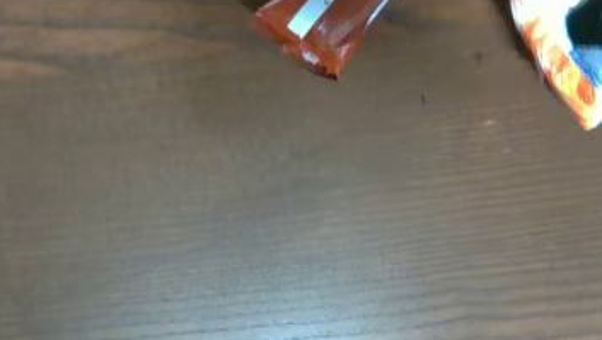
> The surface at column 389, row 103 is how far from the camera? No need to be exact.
It's 29 centimeters away.
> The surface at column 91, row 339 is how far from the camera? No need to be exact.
It's 28 centimeters away.
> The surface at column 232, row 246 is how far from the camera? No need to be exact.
It's 28 centimeters away.
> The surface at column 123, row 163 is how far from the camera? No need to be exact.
It's 28 centimeters away.
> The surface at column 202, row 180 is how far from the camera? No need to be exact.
It's 28 centimeters away.
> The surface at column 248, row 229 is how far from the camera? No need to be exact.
It's 28 centimeters away.
